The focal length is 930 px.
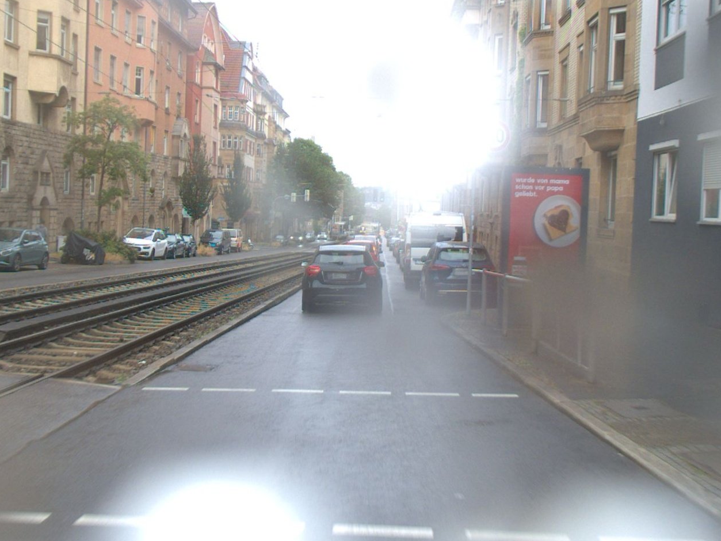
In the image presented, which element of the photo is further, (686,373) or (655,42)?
(655,42)

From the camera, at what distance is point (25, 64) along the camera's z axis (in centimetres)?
4331

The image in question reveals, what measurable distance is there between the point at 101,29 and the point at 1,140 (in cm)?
1572

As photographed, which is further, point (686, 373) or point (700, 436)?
point (686, 373)

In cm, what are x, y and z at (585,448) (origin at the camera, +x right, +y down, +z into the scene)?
(163, 123, 685)

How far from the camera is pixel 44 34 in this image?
4823 cm

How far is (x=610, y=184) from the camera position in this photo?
24.9 meters

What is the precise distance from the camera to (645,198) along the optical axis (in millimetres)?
20661

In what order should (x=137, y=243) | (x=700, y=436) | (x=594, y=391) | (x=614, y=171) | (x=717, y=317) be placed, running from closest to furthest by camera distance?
(x=700, y=436) < (x=594, y=391) < (x=717, y=317) < (x=614, y=171) < (x=137, y=243)

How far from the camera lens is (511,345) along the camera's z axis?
12.7 metres

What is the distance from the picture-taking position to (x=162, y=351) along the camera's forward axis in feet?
42.3

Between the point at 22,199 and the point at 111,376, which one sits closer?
the point at 111,376

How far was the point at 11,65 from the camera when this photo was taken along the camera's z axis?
137ft

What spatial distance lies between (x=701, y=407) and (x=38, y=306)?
13.0 metres

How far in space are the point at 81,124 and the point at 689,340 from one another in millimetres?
36003

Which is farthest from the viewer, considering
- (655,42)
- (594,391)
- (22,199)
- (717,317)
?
(22,199)

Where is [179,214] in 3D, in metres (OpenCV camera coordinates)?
(-15.36, -4.54, 78.44)

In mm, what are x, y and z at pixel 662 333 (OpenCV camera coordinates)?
(4616, 912, 14381)

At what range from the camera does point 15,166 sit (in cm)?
4307

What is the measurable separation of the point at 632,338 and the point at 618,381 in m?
4.23

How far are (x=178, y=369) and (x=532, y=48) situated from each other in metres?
25.6

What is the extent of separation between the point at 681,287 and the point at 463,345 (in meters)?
6.69

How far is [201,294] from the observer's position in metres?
24.5
